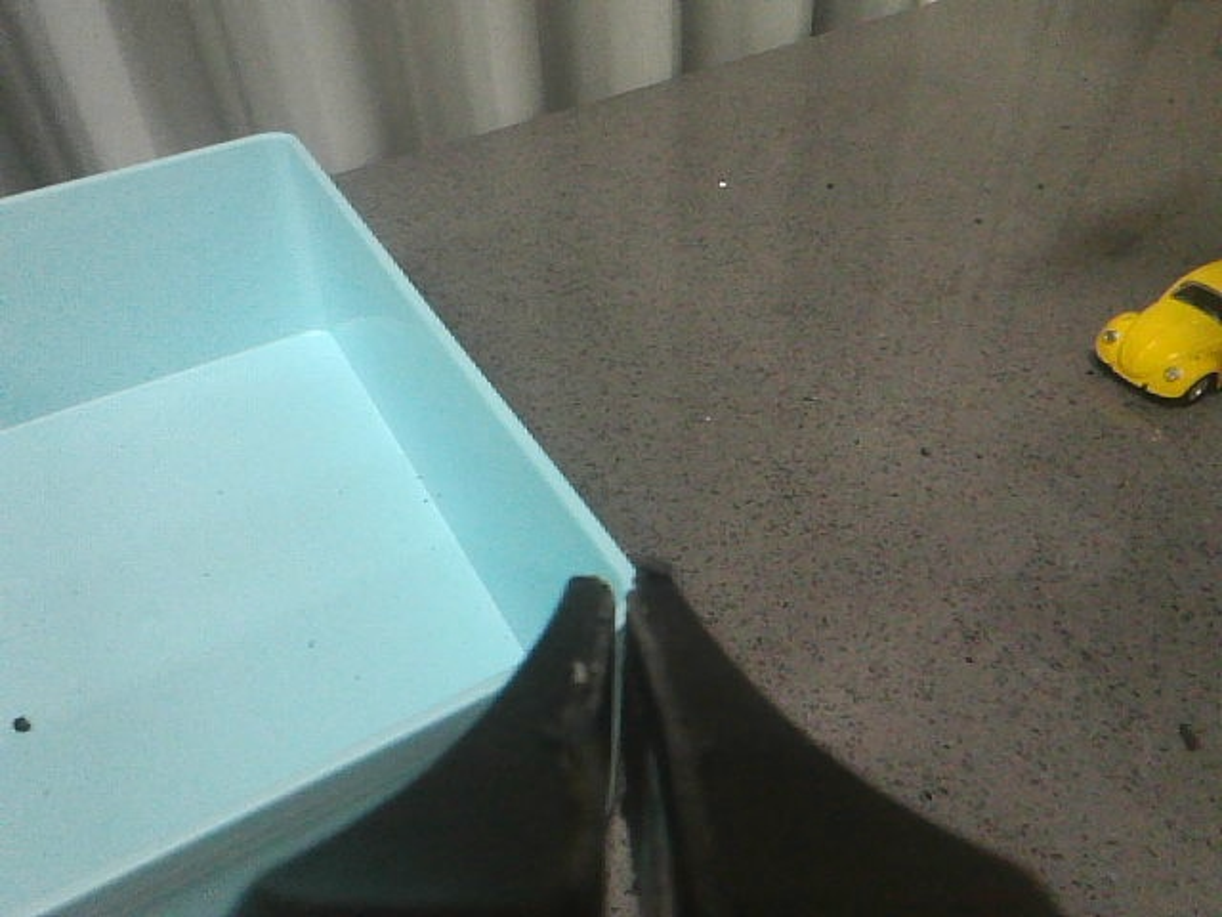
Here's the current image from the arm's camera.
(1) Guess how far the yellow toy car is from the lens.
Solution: Around 40.7 centimetres.
